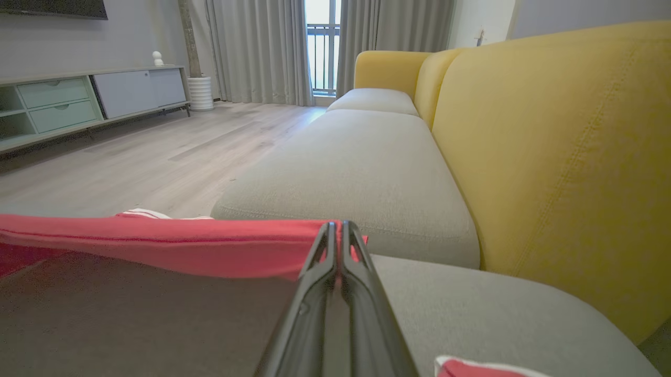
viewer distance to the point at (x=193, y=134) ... 7 feet
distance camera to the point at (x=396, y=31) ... 10 feet
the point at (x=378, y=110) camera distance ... 5 feet
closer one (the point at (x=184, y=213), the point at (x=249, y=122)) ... the point at (x=184, y=213)
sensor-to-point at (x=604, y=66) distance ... 1 foot
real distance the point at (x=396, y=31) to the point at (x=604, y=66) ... 11 feet
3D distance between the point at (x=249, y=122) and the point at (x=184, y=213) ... 6 feet
